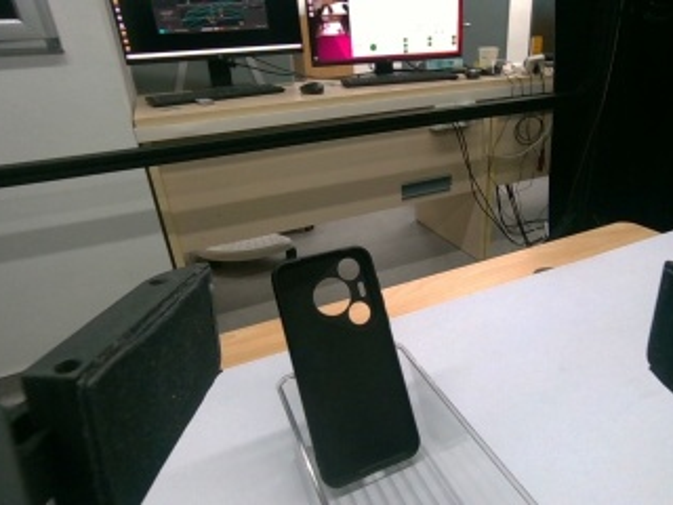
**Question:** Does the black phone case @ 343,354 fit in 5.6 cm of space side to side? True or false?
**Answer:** False

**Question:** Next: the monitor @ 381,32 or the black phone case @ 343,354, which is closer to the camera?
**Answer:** The black phone case

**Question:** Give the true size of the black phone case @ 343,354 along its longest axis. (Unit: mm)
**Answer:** 165 mm

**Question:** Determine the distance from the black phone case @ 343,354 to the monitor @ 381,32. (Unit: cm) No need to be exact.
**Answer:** 167 cm

